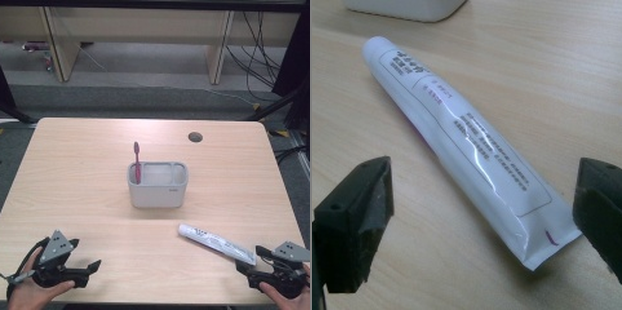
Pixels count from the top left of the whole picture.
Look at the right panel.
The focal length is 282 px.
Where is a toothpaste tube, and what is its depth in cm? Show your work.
Location: (467, 138)
Edges: (441, 163), (490, 125)
Span in the image = sqrt((490 - 441)^2 + (163 - 125)^2) = 62 px
Real span: about 3.2 cm
Distance = focal length * real span / span in the image = 282 * 3.2 / 62 = 14.6 cm
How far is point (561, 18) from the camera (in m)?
0.240
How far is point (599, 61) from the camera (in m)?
0.201
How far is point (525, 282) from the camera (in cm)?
12.4
